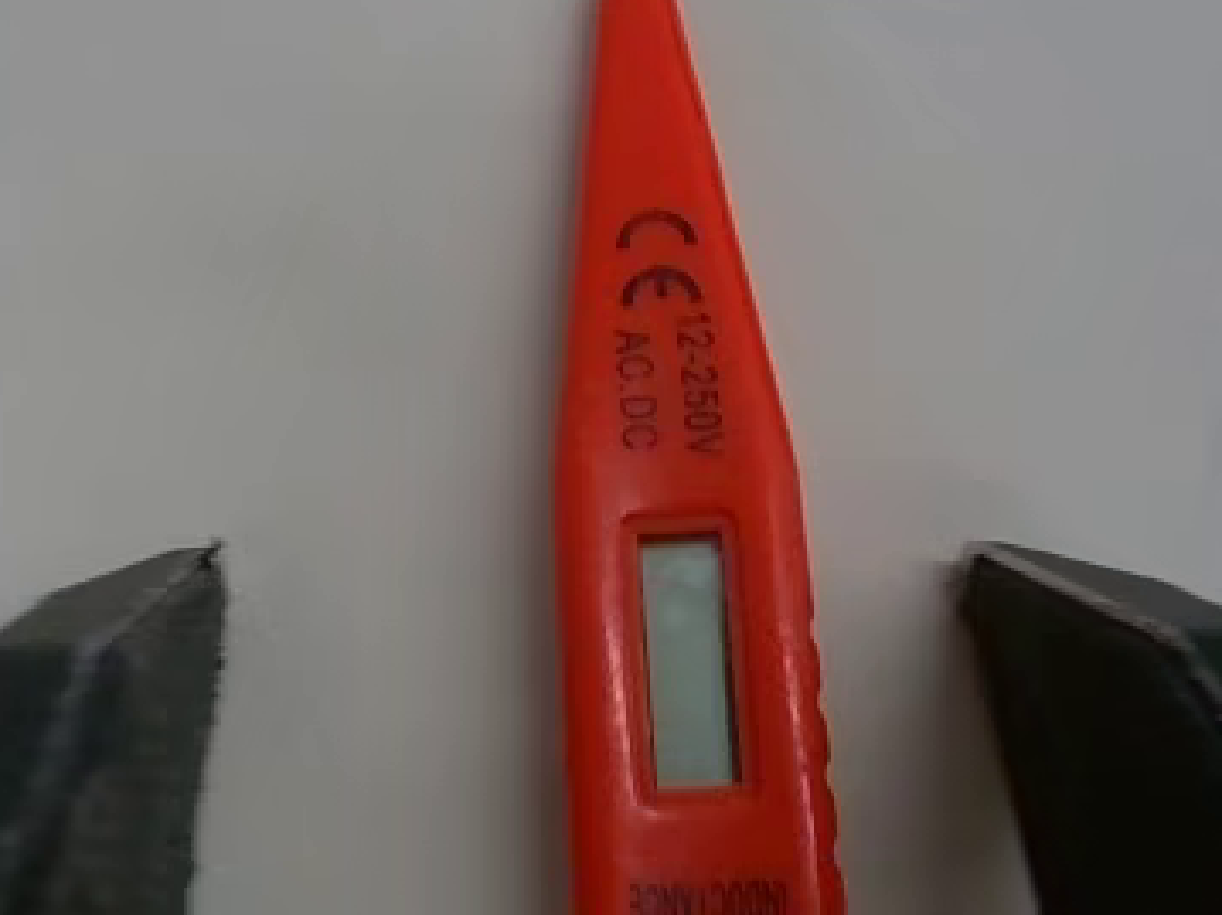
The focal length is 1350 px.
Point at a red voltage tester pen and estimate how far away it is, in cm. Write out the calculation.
Pixel: (692, 743)
Endpoints: (561, 579), (806, 569)
Size in the image = √((806 − 561)² + (579 − 569)²) = 245 px
Actual size ≈ 1.7 cm
Distance from the camera = focal length × actual size / size in the image = 1350 × 1.7 / 245 = 9.4 cm
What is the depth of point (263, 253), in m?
0.11
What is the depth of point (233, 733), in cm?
10.0
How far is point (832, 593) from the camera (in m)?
0.10
